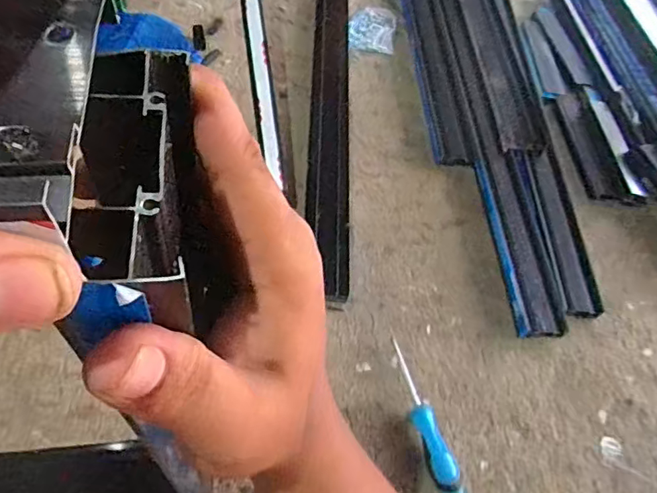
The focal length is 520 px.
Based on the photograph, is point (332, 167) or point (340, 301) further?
point (332, 167)

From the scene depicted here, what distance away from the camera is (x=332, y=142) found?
0.866 m

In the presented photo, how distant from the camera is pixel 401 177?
88.3 centimetres

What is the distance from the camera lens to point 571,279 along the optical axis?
2.526 ft

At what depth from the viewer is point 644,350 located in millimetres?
754

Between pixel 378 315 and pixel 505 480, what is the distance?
25.8cm

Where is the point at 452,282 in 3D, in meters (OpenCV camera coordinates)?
(0.187, 0.054, 0.780)

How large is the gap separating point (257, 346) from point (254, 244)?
0.034m

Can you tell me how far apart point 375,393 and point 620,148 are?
2.096 feet

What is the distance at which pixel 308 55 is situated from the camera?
1.009 meters

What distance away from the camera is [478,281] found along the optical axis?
784 millimetres

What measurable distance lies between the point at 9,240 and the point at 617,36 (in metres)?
1.271

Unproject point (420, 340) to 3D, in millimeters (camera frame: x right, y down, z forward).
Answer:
(128, 131, 729)

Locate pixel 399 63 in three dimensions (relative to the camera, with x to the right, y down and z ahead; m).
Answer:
(0.144, -0.366, 1.027)

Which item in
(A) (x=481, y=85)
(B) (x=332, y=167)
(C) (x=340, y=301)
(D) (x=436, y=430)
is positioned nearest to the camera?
(D) (x=436, y=430)

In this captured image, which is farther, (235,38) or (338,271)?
(235,38)

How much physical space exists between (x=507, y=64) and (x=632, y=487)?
76.9cm

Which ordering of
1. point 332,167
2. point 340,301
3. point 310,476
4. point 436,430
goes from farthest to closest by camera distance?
point 332,167
point 340,301
point 436,430
point 310,476

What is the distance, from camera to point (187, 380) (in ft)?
0.424

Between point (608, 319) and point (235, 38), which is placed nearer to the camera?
point (608, 319)

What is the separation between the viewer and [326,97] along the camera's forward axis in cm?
93.0

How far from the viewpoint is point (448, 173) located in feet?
2.925

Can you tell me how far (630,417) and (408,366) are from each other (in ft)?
1.007
